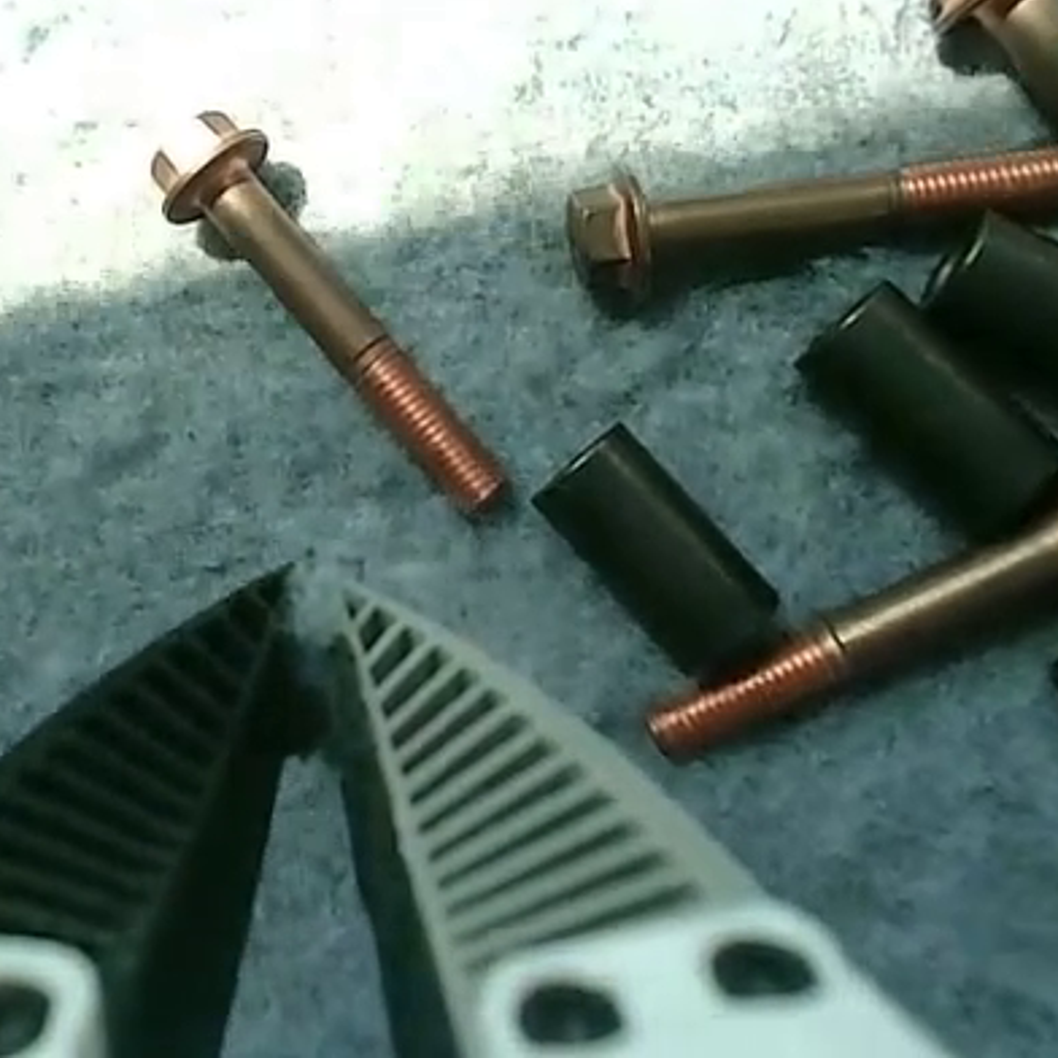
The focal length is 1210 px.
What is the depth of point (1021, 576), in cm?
16.9
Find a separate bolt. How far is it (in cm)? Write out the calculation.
Position in the image: (632, 241)
Edge pixels: (574, 254), (1043, 148)
Size in the image = √((1043 - 574)² + (254 - 148)²) = 481 px
Physical size ≈ 7.0 cm
Depth = focal length × physical size / size in the image = 1210 × 7.0 / 481 = 17.6 cm
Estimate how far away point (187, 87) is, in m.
0.21
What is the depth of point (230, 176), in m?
0.19
